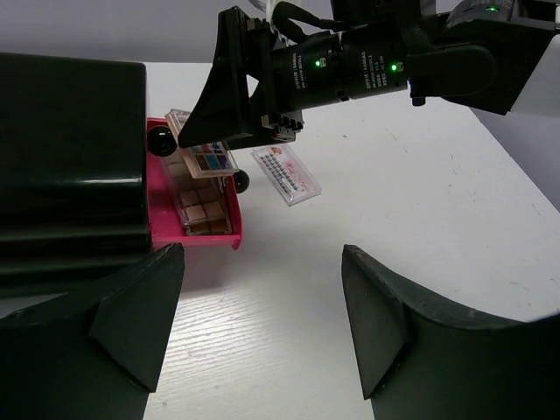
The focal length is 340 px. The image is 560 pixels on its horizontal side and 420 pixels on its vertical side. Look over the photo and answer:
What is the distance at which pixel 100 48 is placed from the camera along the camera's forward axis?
2.014 ft

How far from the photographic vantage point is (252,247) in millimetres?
470

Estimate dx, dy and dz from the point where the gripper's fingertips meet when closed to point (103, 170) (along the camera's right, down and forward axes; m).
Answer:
(-0.127, -0.050, 0.117)

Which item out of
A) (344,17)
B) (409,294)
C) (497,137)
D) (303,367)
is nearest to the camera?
(409,294)

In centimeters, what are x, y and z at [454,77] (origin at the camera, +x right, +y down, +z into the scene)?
(12.1, -9.1, 22.7)

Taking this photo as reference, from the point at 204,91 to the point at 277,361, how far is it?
0.30m

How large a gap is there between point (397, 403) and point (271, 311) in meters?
0.35

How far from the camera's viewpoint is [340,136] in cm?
64.3

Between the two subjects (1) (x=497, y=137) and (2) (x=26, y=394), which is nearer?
(2) (x=26, y=394)

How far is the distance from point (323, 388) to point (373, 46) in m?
0.35

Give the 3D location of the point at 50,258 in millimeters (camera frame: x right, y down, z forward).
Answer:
(-203, 41, 309)

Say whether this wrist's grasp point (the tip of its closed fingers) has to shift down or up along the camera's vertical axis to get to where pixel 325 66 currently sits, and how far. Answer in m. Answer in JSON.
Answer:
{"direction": "up", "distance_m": 0.134}

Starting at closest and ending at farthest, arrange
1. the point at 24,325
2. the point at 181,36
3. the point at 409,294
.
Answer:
1. the point at 24,325
2. the point at 409,294
3. the point at 181,36

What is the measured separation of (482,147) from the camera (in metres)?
0.74

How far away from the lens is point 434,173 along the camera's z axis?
648 millimetres

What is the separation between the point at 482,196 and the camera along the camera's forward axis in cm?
64.5

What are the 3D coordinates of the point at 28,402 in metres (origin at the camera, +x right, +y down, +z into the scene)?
(-0.044, 0.034, 0.062)

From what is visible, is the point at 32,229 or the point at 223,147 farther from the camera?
the point at 223,147

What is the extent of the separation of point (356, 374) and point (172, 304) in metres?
0.34

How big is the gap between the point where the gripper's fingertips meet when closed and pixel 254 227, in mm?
339

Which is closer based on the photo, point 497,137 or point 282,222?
point 282,222

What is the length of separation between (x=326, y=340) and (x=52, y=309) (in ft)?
1.27

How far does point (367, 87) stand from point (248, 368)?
314mm

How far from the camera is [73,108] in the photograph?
0.29 metres

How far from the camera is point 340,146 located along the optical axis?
627 mm

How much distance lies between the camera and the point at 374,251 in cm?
51.5

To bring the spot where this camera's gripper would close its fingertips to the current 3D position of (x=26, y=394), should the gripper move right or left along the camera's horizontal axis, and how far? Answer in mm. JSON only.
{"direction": "left", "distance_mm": 39}
